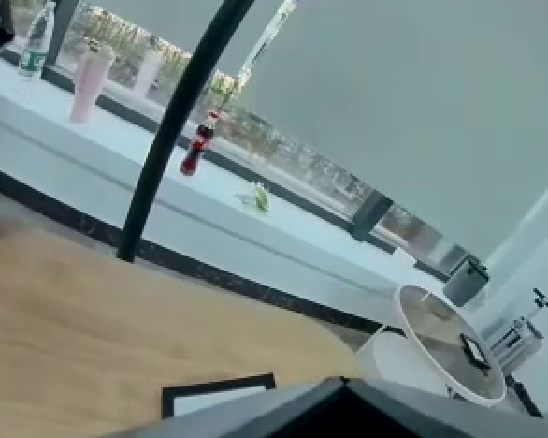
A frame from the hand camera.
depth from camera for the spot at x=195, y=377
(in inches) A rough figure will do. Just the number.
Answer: 15
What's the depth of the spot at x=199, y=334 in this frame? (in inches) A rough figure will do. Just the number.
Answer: 18
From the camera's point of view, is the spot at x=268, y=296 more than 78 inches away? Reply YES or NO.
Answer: NO
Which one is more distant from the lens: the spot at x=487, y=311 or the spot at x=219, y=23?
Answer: spot at x=487, y=311
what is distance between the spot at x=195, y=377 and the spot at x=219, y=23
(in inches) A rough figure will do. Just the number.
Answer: 24
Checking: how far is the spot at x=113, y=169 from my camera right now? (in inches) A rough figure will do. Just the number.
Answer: 38
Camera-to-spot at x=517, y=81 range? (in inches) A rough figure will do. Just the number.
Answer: 39
